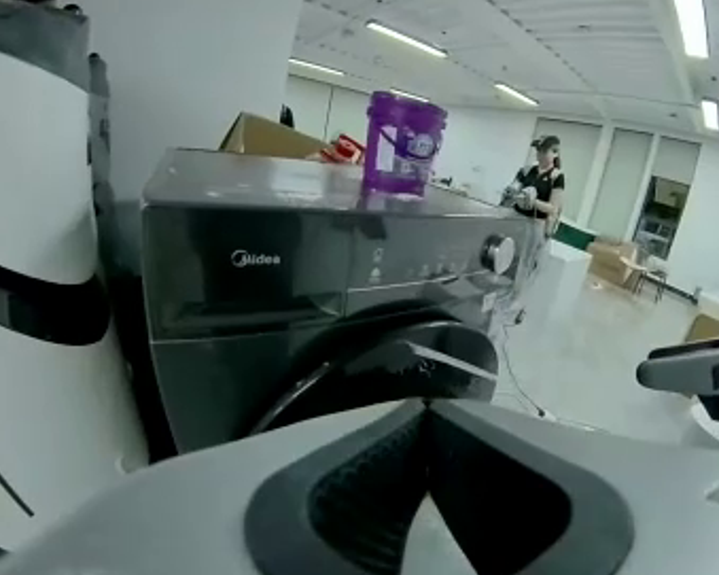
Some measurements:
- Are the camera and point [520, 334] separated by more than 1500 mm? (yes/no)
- Yes
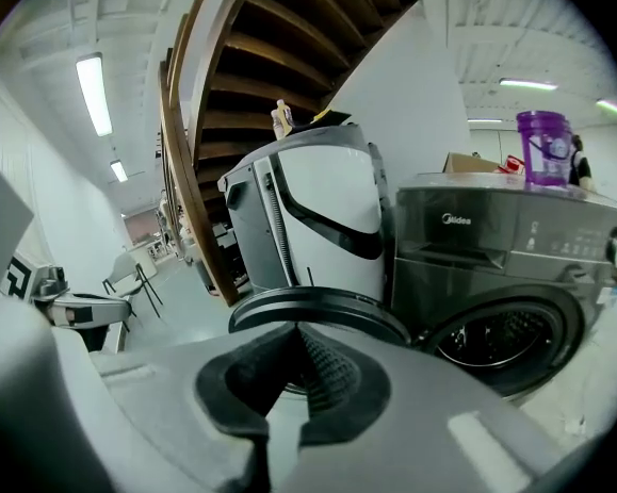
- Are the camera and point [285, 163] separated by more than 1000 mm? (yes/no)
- No
